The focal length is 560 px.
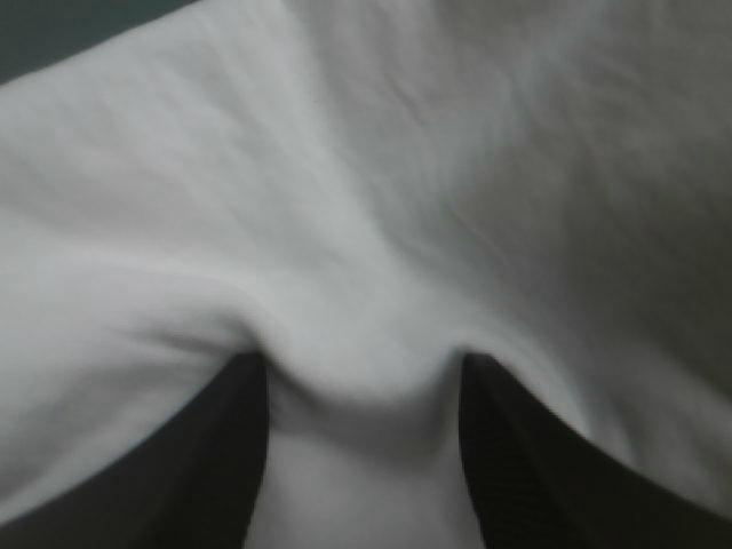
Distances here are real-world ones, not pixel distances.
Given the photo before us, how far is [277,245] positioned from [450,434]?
58 mm

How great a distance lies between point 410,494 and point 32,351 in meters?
0.083

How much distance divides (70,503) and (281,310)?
0.187 ft

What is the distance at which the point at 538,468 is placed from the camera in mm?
76

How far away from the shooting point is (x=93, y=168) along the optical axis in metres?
0.109

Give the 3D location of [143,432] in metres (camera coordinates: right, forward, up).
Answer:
(-0.042, 0.111, -0.036)

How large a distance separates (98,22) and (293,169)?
0.157 feet

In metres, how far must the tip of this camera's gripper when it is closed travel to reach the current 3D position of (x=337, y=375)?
0.008

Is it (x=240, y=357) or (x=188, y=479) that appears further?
(x=240, y=357)

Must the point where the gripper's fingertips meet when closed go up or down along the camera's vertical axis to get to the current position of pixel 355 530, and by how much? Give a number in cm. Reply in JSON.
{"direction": "down", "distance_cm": 3.0}

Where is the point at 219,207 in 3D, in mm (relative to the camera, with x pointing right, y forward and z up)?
(-29, 117, 8)

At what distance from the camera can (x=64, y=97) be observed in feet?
0.354

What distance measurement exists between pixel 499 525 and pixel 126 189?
0.091m

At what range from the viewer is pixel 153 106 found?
0.372 ft

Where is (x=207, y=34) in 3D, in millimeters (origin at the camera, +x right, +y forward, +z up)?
(-32, 117, 44)

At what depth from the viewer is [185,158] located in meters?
0.115

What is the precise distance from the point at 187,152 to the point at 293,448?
2.62 inches

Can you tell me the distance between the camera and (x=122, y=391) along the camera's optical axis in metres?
0.108

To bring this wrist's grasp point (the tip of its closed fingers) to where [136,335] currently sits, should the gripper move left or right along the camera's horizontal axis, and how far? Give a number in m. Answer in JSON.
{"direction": "left", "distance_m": 0.045}

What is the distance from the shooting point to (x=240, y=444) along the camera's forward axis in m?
0.098

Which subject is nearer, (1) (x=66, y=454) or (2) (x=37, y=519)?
(2) (x=37, y=519)

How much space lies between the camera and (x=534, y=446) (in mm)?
82

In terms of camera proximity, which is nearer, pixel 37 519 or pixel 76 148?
pixel 37 519

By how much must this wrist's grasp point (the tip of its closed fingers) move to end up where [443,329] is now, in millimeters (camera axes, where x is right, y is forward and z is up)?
(17, 10, 12)

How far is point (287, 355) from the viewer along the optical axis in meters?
0.116
